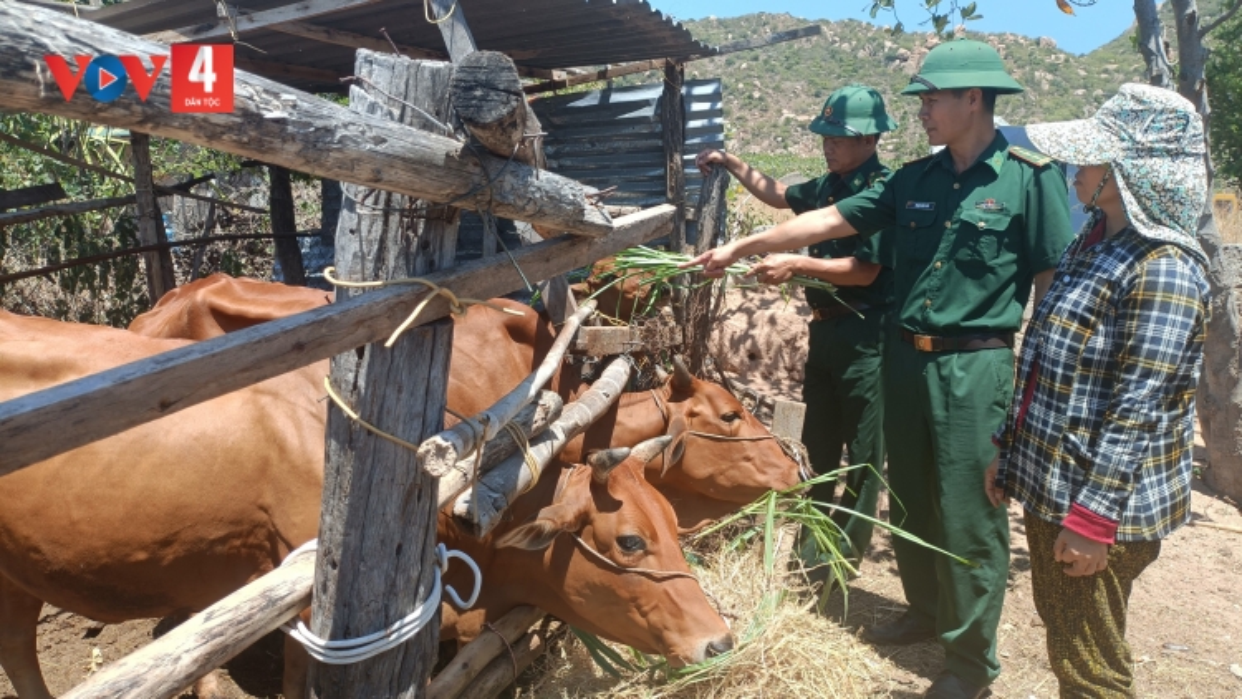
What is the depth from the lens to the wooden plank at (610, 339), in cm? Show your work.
Edges: (571, 343), (641, 343)
Physical size across the line of sight ≈ 33.1 cm
Size in pixels = 641 − 571 = 70 px
Focal length ≈ 880 px
Distance = focal length × physical size ÷ size in pixels = 880 × 33.1 ÷ 70 = 416.1 cm
